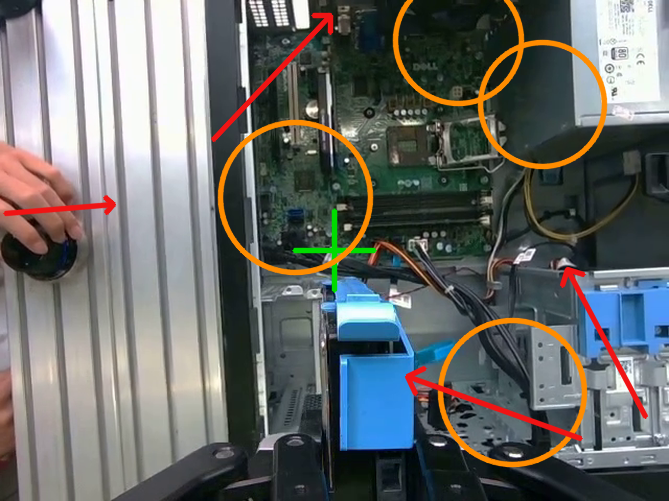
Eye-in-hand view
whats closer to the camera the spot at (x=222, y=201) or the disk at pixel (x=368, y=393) The disk at pixel (x=368, y=393), I think.
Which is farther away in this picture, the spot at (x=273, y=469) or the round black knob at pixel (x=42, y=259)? That would be the round black knob at pixel (x=42, y=259).
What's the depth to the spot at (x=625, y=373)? Its depth is about 29.4 cm.
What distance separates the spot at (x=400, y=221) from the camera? Somewhere near 42.7 cm.
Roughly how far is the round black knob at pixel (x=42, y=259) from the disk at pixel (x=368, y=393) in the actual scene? They're about 42.4 cm apart.
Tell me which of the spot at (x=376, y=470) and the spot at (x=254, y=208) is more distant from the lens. The spot at (x=254, y=208) is deeper.
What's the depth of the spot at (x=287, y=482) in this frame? I'd estimate 9.0 cm.
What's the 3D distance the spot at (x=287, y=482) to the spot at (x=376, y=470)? ~3.3 cm
